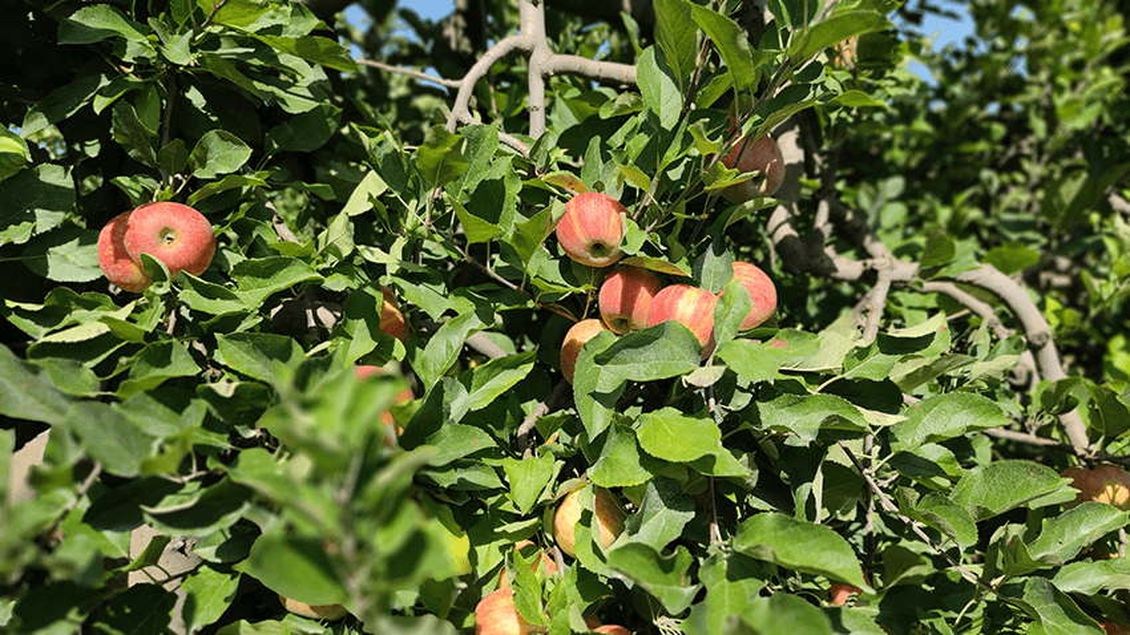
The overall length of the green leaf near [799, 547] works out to 0.10 metres.
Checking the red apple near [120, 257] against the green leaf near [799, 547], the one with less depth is the green leaf.
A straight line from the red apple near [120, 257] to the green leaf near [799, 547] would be 0.60 metres long.
